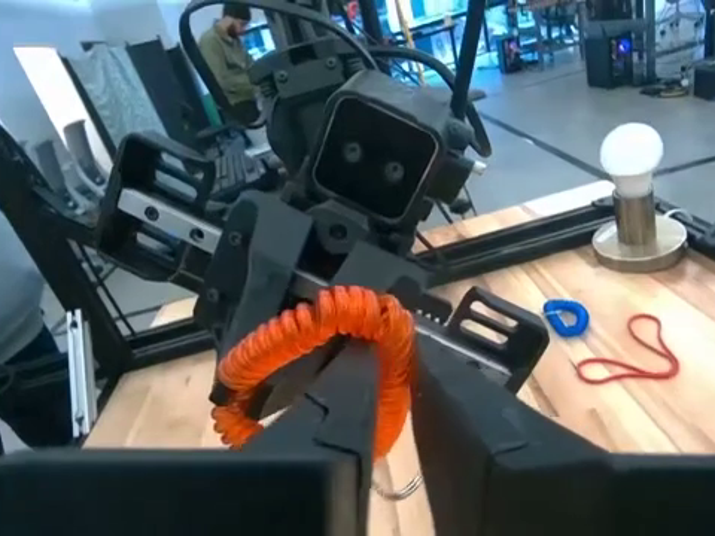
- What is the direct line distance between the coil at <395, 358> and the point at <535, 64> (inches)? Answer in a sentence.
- The segment joining the coil at <395, 358> and the point at <535, 64> has a length of 244.1 inches.
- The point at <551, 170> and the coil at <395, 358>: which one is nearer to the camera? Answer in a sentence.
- When the point at <551, 170> and the coil at <395, 358> are compared by distance to the camera, the closer is the coil at <395, 358>.
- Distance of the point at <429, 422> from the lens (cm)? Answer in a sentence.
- Measured from the camera, the point at <429, 422> is 8.8 centimetres away.
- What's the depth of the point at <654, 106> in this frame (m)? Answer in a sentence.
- The estimated depth of the point at <654, 106> from the camera is 3.748 metres.
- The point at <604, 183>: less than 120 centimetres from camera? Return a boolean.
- True
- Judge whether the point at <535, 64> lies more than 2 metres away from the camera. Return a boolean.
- True
